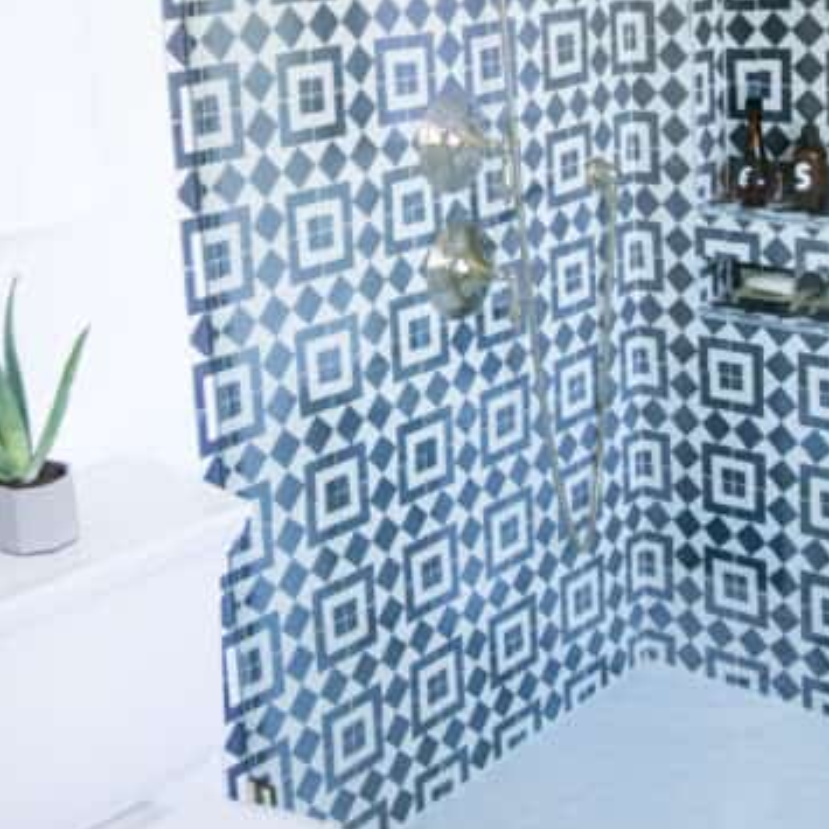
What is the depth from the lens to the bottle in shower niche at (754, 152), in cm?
199.0
